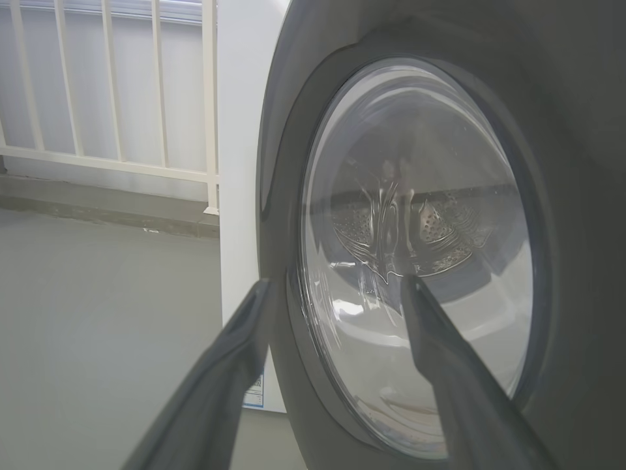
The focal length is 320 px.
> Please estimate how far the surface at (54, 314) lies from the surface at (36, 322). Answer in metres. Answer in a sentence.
The vector from the surface at (54, 314) to the surface at (36, 322) has a length of 0.038 m.
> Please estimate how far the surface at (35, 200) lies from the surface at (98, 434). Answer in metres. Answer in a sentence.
The vector from the surface at (35, 200) to the surface at (98, 434) has a length of 1.095 m.
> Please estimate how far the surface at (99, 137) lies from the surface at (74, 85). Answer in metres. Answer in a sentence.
The vector from the surface at (99, 137) to the surface at (74, 85) has a length of 0.187 m.
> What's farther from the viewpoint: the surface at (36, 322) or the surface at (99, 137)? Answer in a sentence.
Between the surface at (99, 137) and the surface at (36, 322), the one that lies farther from the camera is the surface at (99, 137).
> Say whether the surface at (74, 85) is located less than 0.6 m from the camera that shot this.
no
